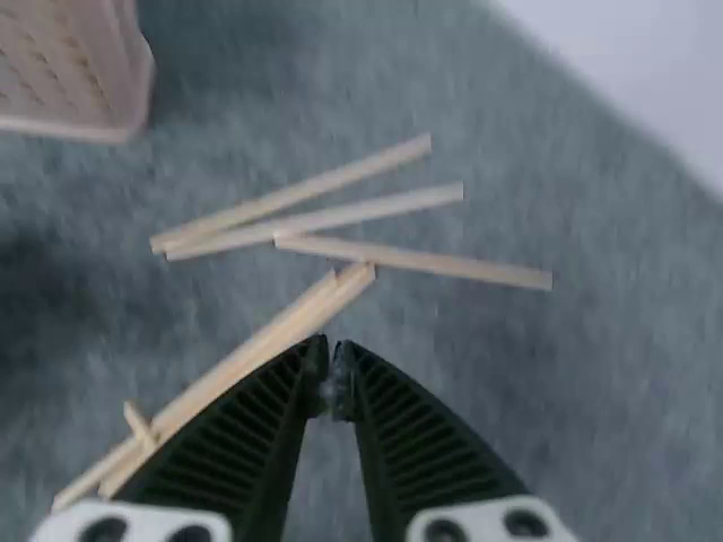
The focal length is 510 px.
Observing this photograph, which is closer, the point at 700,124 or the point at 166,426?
the point at 166,426

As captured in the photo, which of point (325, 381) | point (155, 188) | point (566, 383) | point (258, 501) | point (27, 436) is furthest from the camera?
point (566, 383)

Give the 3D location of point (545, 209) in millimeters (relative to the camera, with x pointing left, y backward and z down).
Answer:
(-127, -376, -47)

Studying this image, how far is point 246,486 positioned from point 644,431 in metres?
0.360

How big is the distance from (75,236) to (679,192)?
1.428 feet

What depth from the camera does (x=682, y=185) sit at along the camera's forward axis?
41.5 centimetres

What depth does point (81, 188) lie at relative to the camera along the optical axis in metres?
0.291

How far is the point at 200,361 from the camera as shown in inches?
11.52

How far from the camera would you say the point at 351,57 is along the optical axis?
362mm

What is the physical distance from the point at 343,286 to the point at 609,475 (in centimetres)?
22.5

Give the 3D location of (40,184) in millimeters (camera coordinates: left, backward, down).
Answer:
(186, -286, -49)

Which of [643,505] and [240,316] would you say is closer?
[240,316]

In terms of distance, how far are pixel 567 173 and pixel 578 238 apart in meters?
0.052

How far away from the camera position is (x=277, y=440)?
95 mm

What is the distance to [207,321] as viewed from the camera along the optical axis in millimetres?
297

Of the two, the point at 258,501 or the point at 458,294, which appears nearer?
the point at 258,501

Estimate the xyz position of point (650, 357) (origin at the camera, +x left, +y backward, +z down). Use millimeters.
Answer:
(-204, -376, 62)

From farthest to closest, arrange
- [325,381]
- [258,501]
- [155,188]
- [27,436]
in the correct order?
[155,188] → [27,436] → [325,381] → [258,501]

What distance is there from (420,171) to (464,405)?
0.162 m

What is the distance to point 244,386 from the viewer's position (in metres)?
0.112

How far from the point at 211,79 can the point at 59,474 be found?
9.63 inches

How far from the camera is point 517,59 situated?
1.304 ft

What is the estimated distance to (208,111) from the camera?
1.054 ft
